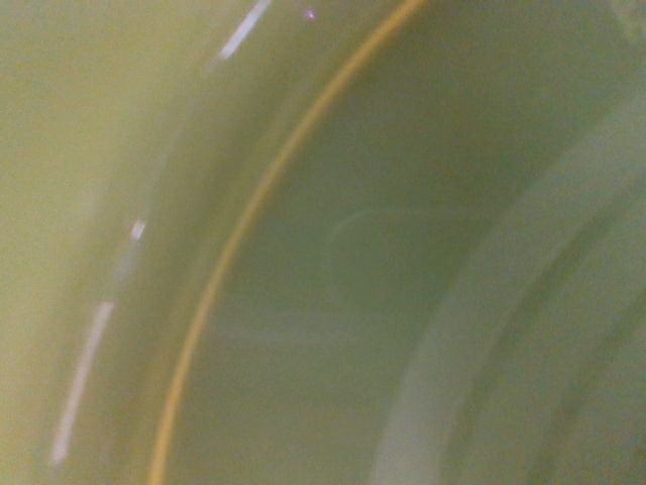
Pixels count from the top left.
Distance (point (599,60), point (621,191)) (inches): 0.4
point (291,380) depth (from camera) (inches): 2.1
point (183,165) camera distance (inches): 2.0
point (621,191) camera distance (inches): 2.0
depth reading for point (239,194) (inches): 2.1
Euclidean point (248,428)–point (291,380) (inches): 0.2
